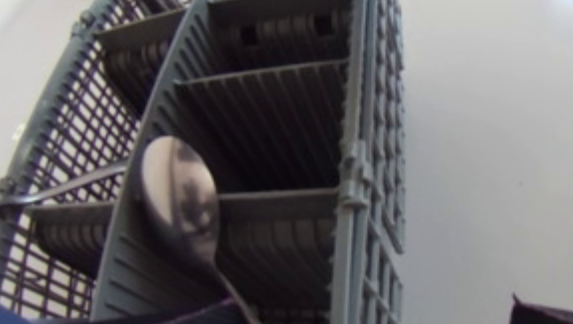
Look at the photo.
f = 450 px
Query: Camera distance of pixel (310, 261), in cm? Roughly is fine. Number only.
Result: 14
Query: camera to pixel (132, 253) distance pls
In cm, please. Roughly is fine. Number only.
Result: 13
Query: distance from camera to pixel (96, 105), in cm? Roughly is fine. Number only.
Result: 23
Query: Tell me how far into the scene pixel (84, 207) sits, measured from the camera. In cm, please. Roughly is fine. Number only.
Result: 16
